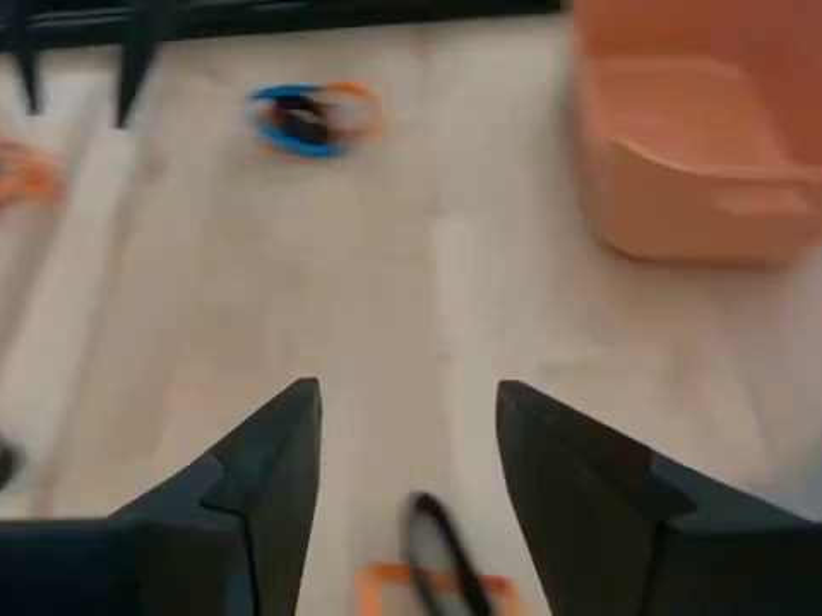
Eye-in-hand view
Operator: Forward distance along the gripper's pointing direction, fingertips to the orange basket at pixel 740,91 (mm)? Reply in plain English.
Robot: In the gripper's forward direction, the gap from the tips to the orange basket at pixel 740,91 measures 304 mm.
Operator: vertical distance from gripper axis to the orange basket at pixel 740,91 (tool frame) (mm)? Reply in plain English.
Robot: Aligning the fingers with the orange basket at pixel 740,91, as seen in the wrist camera, takes a vertical move of 64 mm up.
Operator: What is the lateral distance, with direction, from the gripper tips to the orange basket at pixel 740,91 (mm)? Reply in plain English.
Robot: Taken left-right from the claw, the orange basket at pixel 740,91 is located 246 mm to the right.
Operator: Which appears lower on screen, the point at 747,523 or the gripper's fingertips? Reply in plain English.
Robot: The point at 747,523 is lower in the image.
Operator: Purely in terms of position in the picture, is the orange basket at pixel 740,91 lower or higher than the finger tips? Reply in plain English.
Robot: The orange basket at pixel 740,91 is higher in the picture.
